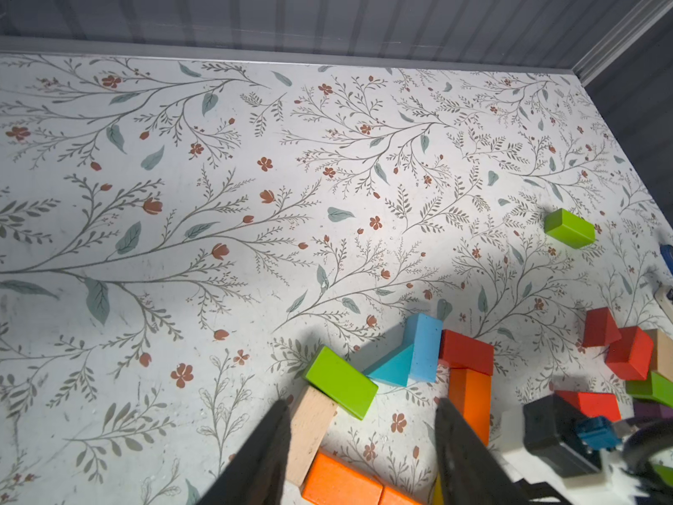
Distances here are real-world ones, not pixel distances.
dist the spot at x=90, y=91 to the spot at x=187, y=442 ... 330 mm
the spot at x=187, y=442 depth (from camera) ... 230 mm
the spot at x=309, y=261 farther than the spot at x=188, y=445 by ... 72 mm
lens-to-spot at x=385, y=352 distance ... 287 mm
